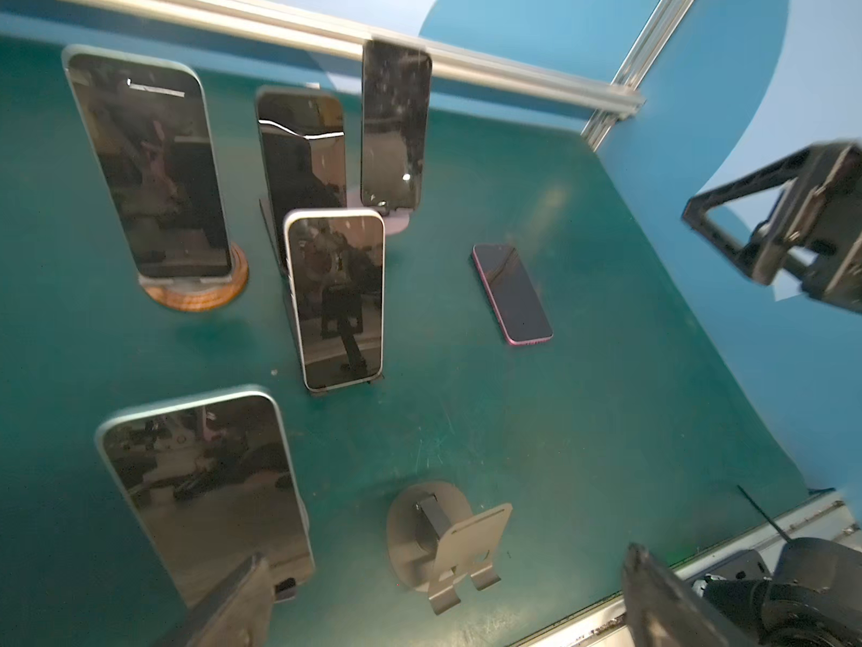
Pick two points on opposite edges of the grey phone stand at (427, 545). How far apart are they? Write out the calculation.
Real size ~ 8.9 cm
Edges: (387, 538), (493, 557)
Size in pixels = sqrt((493 - 387)**2 + (557 - 538)**2) = 108 px
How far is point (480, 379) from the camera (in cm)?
40.6
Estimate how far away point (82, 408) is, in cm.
28.0
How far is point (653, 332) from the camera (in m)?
0.539
